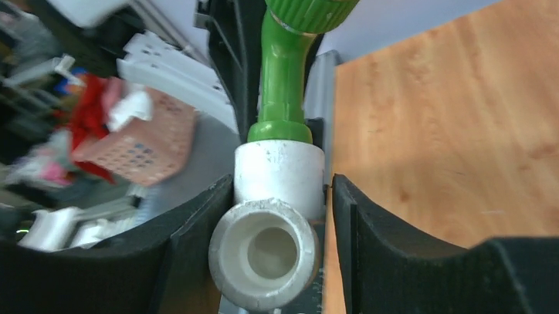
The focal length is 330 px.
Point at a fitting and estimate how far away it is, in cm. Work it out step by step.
Pixel: (277, 179)
Edge pixels: (220, 220), (313, 229)
Size in the image = sqrt((313 - 220)^2 + (229 - 220)^2) = 93 px
Real size: about 3.2 cm
Depth = focal length * real size / size in the image = 330 * 3.2 / 93 = 11.4 cm
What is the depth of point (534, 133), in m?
0.401
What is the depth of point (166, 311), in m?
0.069
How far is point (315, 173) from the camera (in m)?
0.134
